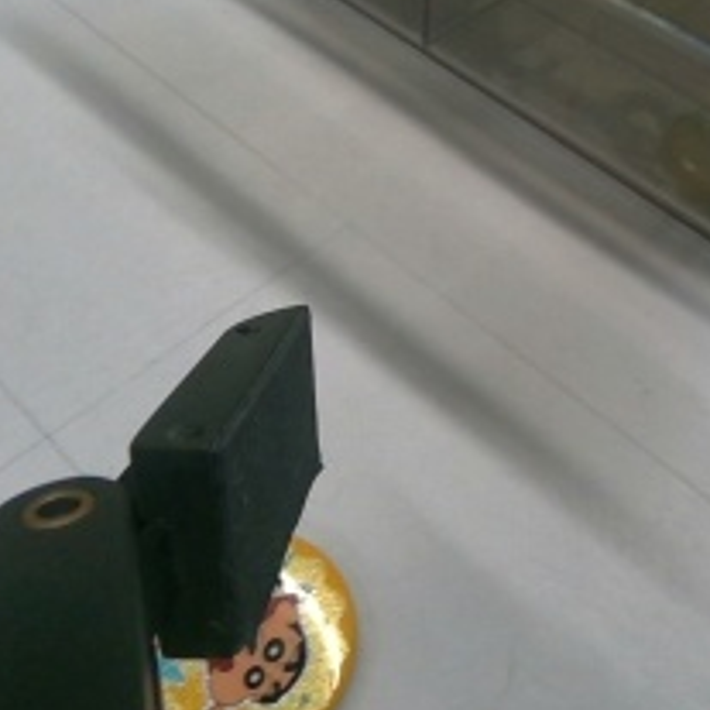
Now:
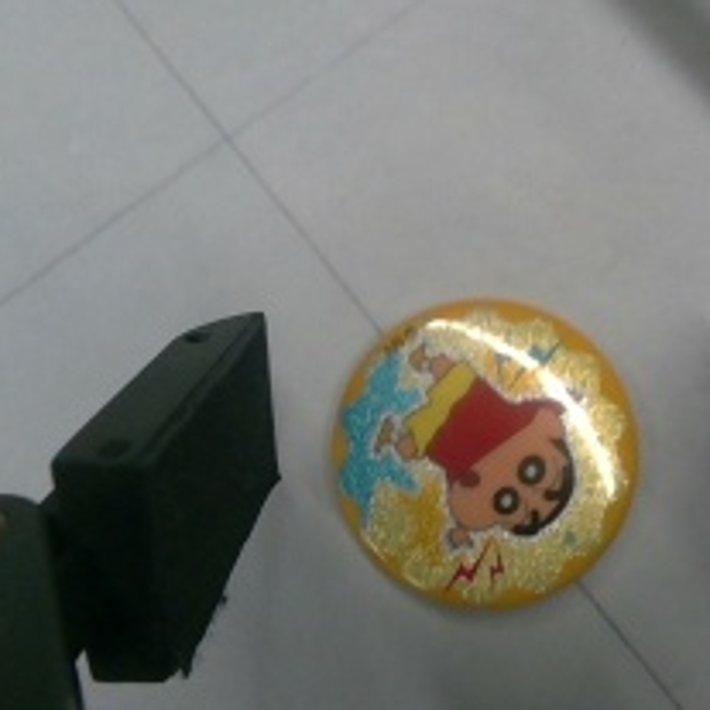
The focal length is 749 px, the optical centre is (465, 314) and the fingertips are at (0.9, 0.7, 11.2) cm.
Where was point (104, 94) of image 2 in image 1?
out of view
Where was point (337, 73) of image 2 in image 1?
[136, 384]
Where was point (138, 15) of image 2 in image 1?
out of view
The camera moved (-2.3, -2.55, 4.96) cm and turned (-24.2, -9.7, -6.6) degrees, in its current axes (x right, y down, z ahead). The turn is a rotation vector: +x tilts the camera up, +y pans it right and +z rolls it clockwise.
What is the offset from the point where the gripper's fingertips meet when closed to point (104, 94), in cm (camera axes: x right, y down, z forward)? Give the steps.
In image 1: out of view, so can't triangulate
Depth ~ 12.6 cm
Right of the camera = (x - centre x) * depth / focal length = (104 - 465) * 12.6 / 749 = -6.1 cm
Down from the camera = (y - centre y) * depth / focal length = (94 - 314) * 12.6 / 749 = -3.7 cm
Offset = (right, down, depth) - fingertips = (-6.1, -3.7, 12.6) - (0.9, 0.7, 11.2) = (-7.0, -4.4, 1.4) cm
Would closing now pinch that exact spot? no
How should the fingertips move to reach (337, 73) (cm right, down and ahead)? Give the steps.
In image 1: (136, 384)
Lens distortion: small
Without the rotation = (136, 384) rotated by (24.2, 9.7, 6.6) degrees = (277, 31)
Disparity in x = 277 - 337 = -60 px
Pixels from centre = 277 - 465 = -188 px
Depth = (focal length * move right - pixels from centre * move ahead) / disparity = (749 * (-2.3) - (-188) * 4.96) / (-60) = (-1722.7 - (-932.48)) / (-60) = -790.22 / (-60) = 13.2 cm
Right of the camera = (x - centre x) * depth / focal length = (337 - 465) * 13.2 / 749 = -2.3 cm
Down from the camera = (y - centre y) * depth / focal length = (73 - 314) * 13.2 / 749 = -4.2 cm
Offset = (right, down, depth) - fingertips = (-2.3, -4.2, 13.2) - (0.9, 0.7, 11.2) = (-3.2, -4.9, 2.0) cm
Would closing now pinch that exact spot? no
